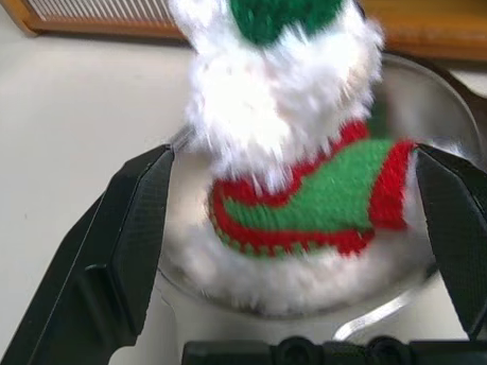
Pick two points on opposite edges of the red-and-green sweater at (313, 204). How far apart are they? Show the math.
Physical size: about 6.9 cm
Endpoints: (225, 243), (407, 165)
Size in the image = sqrt((407 - 225)^2 + (243 - 165)^2) = 198 px
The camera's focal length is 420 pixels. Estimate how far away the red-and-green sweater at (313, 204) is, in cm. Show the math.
Depth = focal length * physical size / size in the image = 420 * 6.9 / 198 = 14.6 cm
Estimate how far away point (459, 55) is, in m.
0.229
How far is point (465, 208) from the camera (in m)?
0.082
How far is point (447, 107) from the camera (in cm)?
17.0
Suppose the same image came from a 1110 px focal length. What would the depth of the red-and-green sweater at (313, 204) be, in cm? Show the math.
Depth = focal length * physical size / size in the image = 1110 * 6.9 / 198 = 38.7 cm
